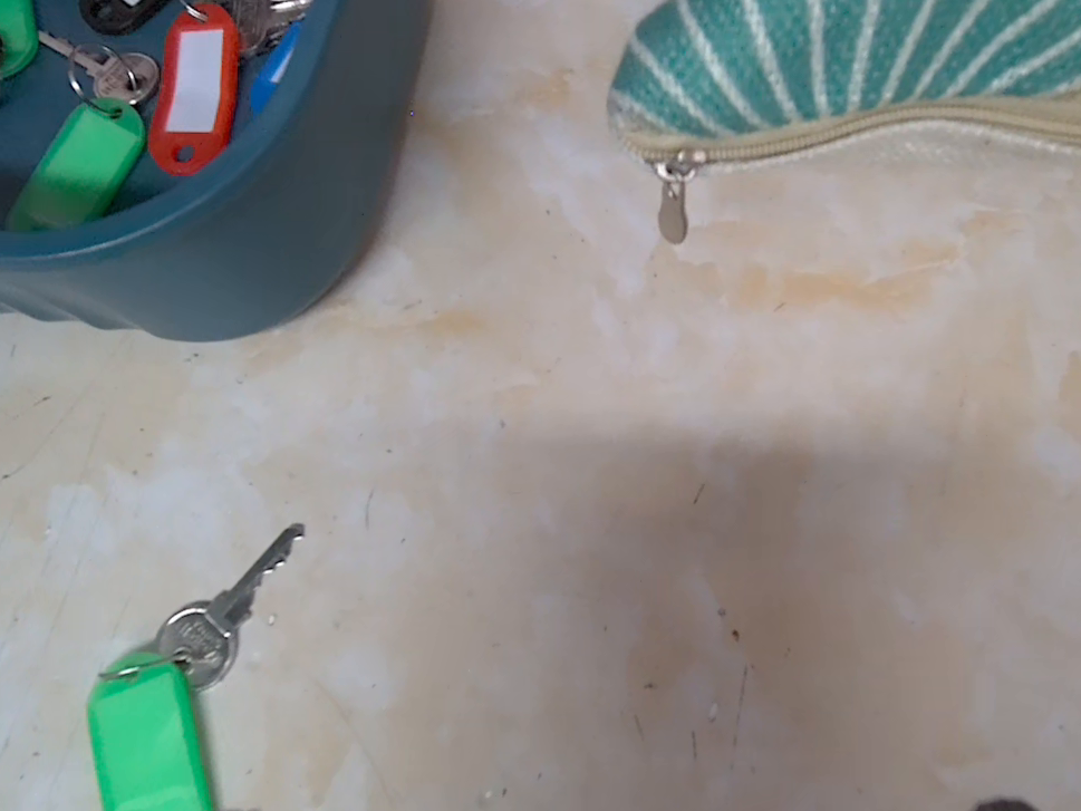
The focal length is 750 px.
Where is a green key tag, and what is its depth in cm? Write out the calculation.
Position in the image: (99, 143)
Edge pixels: (46, 152), (115, 195)
Span in pixels = sqrt((115 - 46)**2 + (195 - 152)**2) = 81 px
Physical span ~ 2.4 cm
Depth = focal length * physical span / span in pixels = 750 * 2.4 / 81 = 22.2 cm
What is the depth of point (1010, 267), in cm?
20.4
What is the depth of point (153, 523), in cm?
18.8
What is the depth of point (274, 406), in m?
0.196
